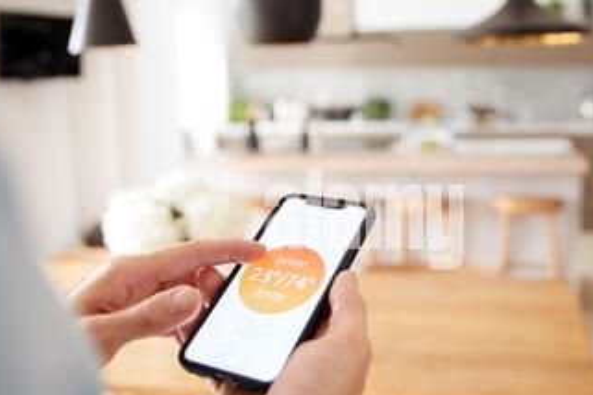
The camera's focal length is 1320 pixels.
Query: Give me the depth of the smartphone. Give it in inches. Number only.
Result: 32.0
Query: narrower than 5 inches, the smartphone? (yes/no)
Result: yes
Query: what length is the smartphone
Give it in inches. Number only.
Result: 5.3
